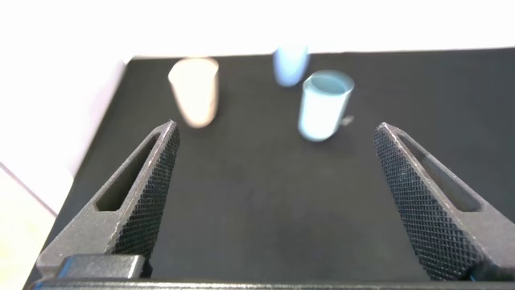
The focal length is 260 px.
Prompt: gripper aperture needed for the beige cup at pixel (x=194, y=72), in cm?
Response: 8 centimeters

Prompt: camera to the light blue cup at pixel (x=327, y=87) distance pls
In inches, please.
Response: 18 inches

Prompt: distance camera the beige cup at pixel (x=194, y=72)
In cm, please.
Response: 47 centimeters

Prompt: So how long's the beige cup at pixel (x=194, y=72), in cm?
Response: 13 centimeters

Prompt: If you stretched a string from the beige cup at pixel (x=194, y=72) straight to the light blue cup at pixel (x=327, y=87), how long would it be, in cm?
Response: 24 centimeters

